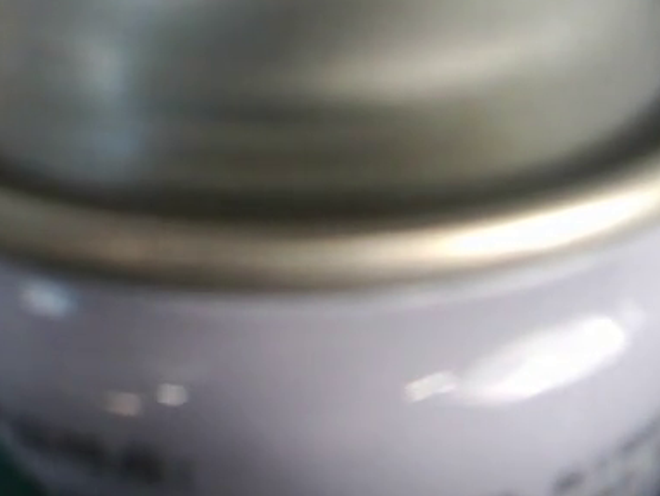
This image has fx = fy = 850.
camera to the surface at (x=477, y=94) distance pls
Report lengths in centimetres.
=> 20.9 cm
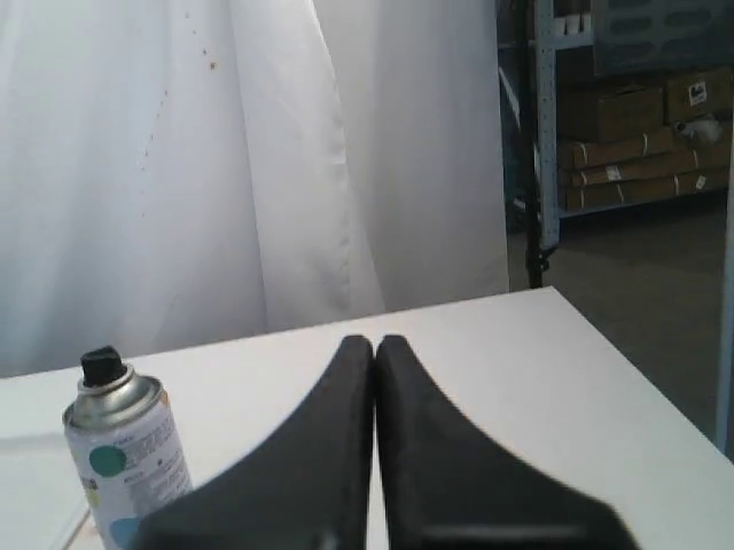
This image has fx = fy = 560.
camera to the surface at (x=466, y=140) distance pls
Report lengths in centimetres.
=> 90.5 cm
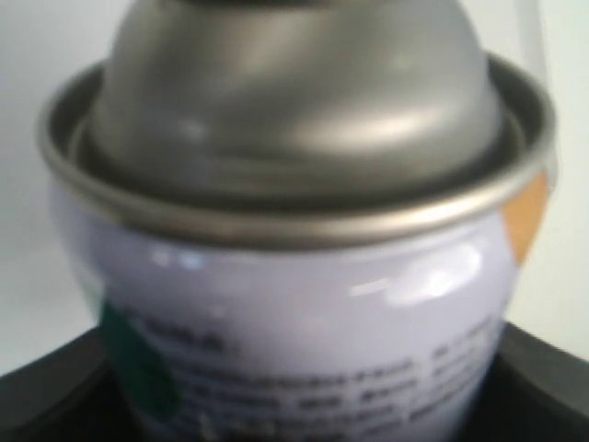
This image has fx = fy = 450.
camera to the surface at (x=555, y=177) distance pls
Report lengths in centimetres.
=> 37.3 cm
